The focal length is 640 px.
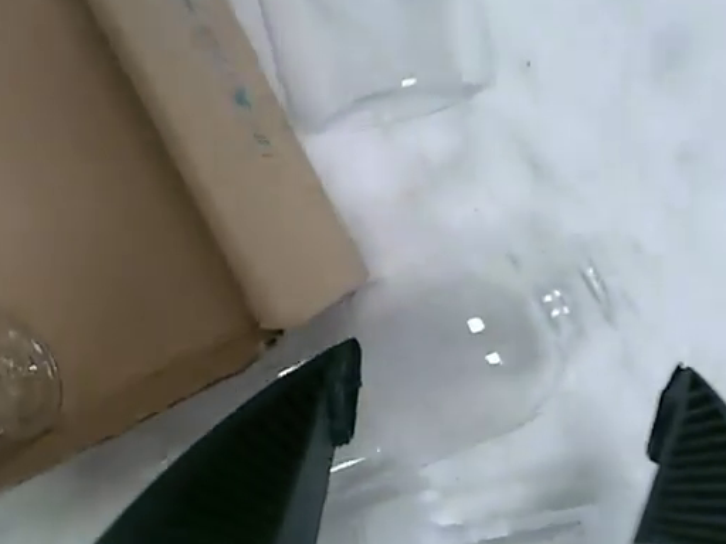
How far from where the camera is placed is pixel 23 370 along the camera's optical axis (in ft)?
0.633

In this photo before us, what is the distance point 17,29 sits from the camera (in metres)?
0.178

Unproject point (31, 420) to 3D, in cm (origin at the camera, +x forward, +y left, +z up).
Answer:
(19.4, 9.7, -4.4)

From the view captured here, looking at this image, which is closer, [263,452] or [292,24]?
[263,452]

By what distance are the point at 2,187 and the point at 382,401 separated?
123mm

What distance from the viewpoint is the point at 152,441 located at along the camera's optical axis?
19.5cm

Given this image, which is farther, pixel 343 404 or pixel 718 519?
pixel 343 404

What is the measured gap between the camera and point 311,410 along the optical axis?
4.63 inches

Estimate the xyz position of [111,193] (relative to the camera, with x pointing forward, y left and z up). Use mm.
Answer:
(184, 69, 22)

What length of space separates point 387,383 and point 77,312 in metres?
0.094

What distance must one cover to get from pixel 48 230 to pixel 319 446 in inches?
4.62

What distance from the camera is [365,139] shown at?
0.157 metres

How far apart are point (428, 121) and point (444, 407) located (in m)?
0.073

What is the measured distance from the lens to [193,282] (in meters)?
0.183

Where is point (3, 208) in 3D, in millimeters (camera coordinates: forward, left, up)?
(190, 101, 18)

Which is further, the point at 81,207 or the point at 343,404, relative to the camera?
the point at 81,207

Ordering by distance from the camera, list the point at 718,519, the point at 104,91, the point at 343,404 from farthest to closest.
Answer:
the point at 104,91
the point at 343,404
the point at 718,519

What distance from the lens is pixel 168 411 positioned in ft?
0.627

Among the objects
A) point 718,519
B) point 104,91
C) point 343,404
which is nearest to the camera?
point 718,519

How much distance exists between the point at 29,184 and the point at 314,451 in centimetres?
12.7

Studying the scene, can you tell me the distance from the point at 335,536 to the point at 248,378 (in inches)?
2.02

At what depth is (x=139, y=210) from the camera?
0.601 ft

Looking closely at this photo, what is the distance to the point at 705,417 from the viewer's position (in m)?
0.106
